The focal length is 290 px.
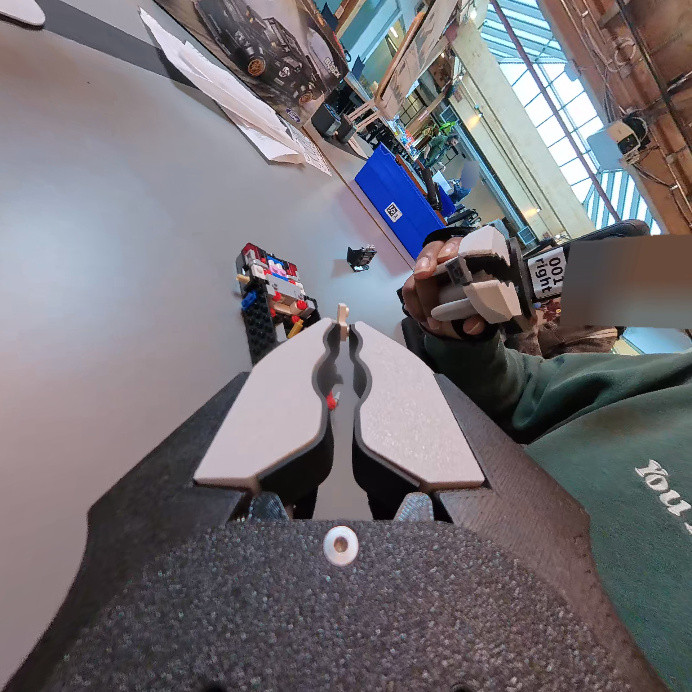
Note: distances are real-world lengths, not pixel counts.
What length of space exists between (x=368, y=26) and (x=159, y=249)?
7148 mm

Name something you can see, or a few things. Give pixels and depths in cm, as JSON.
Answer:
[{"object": "partly built lego model", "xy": [273, 296], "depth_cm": 20.4}, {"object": "grey table", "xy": [112, 232], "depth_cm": 16.7}]

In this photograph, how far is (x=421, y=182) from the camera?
275.8 cm

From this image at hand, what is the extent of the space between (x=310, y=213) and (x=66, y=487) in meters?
0.394

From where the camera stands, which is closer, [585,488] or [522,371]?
[585,488]

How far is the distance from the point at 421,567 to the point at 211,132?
1.361 feet

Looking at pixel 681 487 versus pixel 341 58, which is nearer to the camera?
pixel 681 487

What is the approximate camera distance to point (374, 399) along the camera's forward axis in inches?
3.31

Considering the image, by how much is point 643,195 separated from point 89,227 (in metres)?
6.258

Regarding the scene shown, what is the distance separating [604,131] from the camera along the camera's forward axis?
3460 mm

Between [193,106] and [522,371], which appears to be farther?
[522,371]

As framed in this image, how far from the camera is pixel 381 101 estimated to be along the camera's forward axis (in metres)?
0.973

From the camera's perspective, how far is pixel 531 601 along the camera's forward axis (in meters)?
0.043

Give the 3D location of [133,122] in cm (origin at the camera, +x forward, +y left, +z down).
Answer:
(23.1, 16.9, -17.7)

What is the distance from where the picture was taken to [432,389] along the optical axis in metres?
0.088

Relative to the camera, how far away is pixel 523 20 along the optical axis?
175.35 inches

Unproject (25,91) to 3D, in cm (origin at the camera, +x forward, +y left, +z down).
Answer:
(17.3, 19.1, -15.1)

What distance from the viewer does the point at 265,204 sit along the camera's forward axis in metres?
0.325
